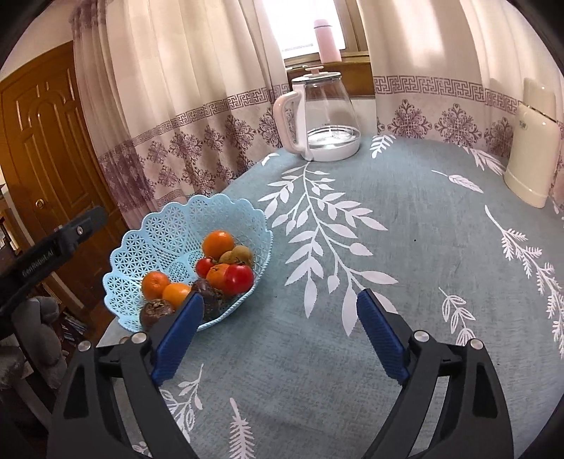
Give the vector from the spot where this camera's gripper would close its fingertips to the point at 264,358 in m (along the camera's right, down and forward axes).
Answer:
(-0.015, 0.075, 0.041)

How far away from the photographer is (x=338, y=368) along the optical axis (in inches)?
5.89

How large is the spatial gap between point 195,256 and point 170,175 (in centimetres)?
105.1

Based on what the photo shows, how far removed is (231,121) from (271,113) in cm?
18.3

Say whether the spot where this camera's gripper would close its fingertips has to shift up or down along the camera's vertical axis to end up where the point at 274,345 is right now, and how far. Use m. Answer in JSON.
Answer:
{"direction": "down", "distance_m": 0.066}

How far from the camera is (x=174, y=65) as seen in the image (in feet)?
1.832

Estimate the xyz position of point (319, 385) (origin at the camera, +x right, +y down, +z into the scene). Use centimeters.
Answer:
(3.2, 12.3, 14.2)

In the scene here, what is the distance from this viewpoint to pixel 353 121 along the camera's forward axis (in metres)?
0.436

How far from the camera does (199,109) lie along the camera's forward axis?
2.224 ft

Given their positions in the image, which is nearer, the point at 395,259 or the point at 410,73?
the point at 395,259

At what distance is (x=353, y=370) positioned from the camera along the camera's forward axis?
145mm

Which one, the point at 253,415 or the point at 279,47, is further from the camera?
the point at 279,47

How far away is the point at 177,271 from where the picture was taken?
268 mm

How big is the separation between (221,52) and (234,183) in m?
0.508

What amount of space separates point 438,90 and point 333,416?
2.248 feet

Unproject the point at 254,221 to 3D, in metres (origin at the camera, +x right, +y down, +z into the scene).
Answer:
(-0.032, -0.014, 0.269)

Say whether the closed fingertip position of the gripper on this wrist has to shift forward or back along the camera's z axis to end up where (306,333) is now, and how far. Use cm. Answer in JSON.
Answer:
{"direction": "forward", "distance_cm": 5.3}

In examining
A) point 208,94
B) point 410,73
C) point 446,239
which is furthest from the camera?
point 208,94

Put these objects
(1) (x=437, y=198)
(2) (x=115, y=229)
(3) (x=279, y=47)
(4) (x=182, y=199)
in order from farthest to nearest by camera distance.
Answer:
(2) (x=115, y=229)
(4) (x=182, y=199)
(3) (x=279, y=47)
(1) (x=437, y=198)

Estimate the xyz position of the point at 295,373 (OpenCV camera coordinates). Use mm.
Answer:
(13, 118, 155)

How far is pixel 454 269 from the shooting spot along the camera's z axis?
183 mm

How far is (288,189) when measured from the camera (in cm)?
37.4

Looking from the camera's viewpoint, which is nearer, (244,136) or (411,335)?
(411,335)

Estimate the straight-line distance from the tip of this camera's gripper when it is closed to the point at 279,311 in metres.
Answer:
0.088

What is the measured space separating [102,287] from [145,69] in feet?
5.366

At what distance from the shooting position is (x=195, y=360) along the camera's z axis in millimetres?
177

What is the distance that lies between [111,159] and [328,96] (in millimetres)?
1374
